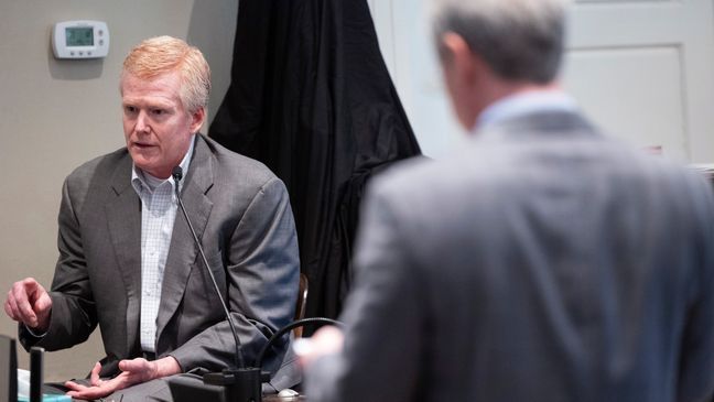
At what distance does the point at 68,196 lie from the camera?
567 centimetres

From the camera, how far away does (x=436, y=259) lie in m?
2.30

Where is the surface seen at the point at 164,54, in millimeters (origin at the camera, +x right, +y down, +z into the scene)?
(-452, -344, 5408)

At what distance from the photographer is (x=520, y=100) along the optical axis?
2405 mm

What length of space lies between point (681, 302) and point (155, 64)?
9.89ft

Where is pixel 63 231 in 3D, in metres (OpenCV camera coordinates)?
(-0.73, 0.08, 5.68)

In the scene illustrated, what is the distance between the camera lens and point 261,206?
211 inches

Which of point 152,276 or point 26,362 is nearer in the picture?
point 152,276

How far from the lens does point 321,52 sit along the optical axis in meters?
7.19

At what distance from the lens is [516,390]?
235 cm

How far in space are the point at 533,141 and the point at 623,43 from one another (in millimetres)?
5785

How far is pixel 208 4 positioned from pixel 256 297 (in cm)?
243

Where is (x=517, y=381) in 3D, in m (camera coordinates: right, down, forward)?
(0.16, 0.18, 2.35)

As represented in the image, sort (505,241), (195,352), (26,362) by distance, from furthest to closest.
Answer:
(26,362), (195,352), (505,241)

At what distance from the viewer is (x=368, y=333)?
237 cm

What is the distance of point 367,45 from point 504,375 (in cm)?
500

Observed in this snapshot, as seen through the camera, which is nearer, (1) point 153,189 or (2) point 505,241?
(2) point 505,241

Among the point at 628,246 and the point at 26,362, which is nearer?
the point at 628,246

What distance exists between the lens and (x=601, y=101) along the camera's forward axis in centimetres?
810

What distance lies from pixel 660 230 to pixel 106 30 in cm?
501

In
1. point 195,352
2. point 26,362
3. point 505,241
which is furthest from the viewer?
point 26,362

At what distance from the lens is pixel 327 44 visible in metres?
7.21

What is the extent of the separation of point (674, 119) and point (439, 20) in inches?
229
